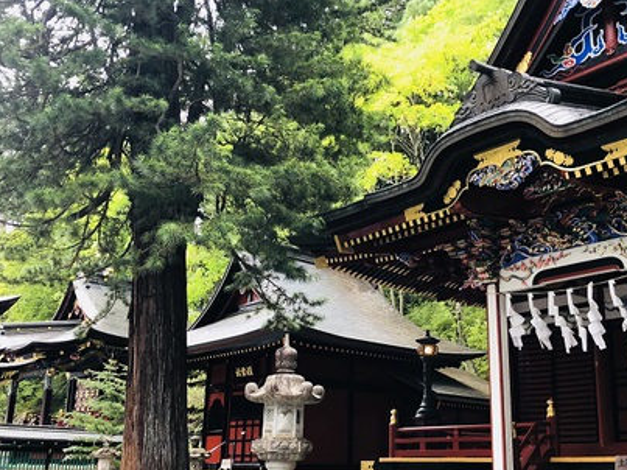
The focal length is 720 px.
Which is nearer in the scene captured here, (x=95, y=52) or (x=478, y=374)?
(x=95, y=52)

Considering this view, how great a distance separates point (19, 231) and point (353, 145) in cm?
535

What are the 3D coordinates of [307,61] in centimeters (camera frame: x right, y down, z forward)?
(-9, -268, 1124)

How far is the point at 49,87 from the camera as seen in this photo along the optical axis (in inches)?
378

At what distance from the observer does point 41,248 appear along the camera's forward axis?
10.1 meters

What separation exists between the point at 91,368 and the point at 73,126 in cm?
2075

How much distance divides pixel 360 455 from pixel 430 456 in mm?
7736

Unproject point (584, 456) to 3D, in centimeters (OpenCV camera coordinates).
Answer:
(370, 303, 952)

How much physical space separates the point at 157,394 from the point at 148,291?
1.50m

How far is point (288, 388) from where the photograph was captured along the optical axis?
8.57 metres

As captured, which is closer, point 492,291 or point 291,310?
point 492,291

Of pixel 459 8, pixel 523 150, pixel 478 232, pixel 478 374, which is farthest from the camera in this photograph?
pixel 478 374

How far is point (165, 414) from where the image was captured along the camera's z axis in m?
10.3

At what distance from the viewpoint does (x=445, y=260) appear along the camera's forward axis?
10.7 metres

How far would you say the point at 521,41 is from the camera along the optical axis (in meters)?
10.7

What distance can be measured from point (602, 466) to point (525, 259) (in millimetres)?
2911

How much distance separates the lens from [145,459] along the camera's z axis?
10.0 m

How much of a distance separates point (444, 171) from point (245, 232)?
106 inches

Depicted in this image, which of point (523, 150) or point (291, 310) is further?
point (291, 310)

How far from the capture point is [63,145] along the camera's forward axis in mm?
10390

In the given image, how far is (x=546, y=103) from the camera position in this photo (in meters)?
8.38

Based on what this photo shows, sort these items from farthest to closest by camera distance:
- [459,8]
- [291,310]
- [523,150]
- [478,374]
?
[478,374]
[459,8]
[291,310]
[523,150]

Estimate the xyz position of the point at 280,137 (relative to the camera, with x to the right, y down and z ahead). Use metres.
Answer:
(-0.48, -1.45, 10.85)
